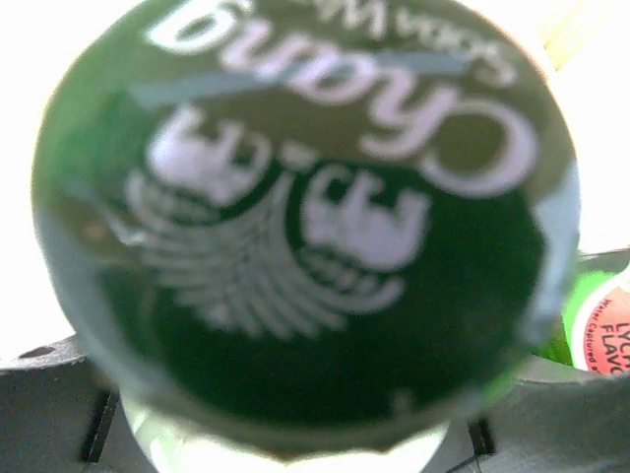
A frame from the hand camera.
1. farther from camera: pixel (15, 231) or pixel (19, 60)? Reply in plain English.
Pixel (19, 60) sits farther back.
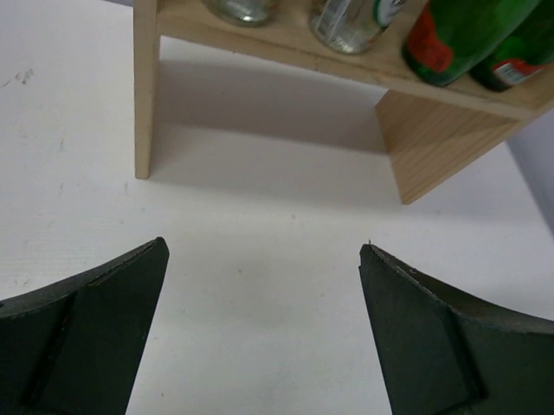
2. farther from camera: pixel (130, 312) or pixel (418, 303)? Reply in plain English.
Pixel (130, 312) sits farther back.
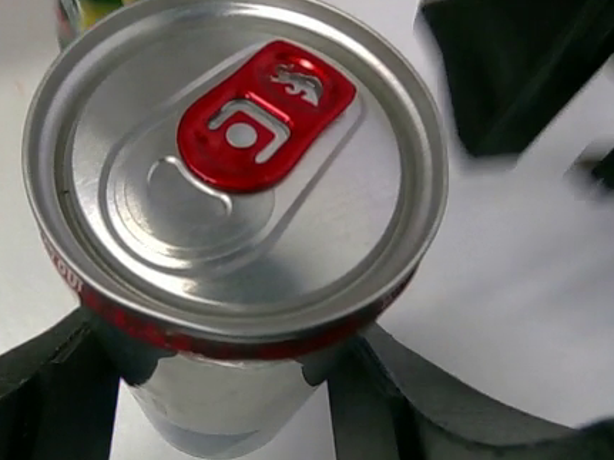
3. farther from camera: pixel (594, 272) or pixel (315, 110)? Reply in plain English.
Pixel (594, 272) sits farther back.
